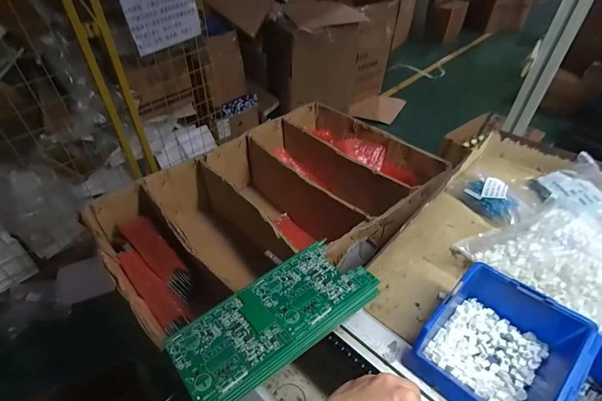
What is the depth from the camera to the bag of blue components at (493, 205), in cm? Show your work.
Edges: (469, 179), (516, 221)
Physical size parallel to the image plane ≈ 9.5 cm
Size in pixels = sqrt((516 - 469)^2 + (221 - 179)^2) = 63 px
Focal length ≈ 330 px
Distance = focal length * physical size / size in pixels = 330 * 9.5 / 63 = 49.8 cm
